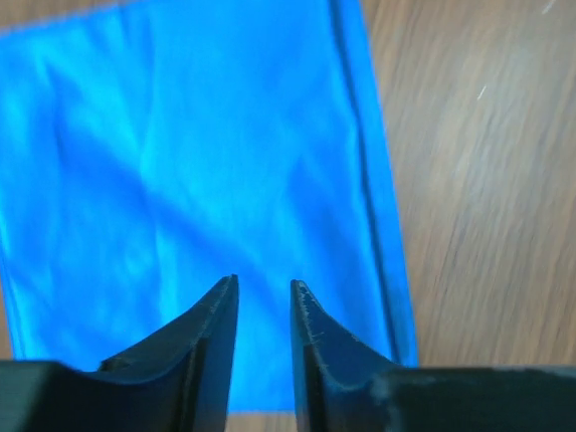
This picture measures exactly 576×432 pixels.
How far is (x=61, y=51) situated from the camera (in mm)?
244

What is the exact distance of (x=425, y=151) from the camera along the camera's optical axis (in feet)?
0.669

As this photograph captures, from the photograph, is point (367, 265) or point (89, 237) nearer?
point (367, 265)

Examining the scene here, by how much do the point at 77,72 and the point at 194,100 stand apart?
8.1cm

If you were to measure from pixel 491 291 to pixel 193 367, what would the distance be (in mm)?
176

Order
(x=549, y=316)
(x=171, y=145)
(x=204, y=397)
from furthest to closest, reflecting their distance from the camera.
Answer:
(x=171, y=145)
(x=549, y=316)
(x=204, y=397)

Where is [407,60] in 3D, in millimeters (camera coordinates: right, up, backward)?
(62, 80, -204)

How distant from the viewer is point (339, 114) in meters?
0.210

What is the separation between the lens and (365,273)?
0.211 meters

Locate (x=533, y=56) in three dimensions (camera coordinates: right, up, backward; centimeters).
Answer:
(12.0, 7.8, -19.2)

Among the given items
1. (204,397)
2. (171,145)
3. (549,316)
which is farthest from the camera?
(171,145)

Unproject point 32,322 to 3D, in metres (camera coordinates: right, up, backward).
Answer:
(-0.173, -0.072, -0.260)

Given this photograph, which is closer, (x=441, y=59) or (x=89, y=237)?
(x=441, y=59)

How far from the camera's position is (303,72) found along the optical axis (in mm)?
213

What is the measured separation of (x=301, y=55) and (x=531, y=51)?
4.49 inches

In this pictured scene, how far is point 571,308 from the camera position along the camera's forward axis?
193mm

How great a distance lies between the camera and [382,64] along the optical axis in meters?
0.206

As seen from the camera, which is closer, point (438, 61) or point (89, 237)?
point (438, 61)

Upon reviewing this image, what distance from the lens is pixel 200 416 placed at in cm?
8.1

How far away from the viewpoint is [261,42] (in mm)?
216

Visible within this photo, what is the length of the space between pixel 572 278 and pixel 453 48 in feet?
0.424

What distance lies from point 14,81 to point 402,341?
11.34 inches

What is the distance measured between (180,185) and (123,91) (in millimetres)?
67
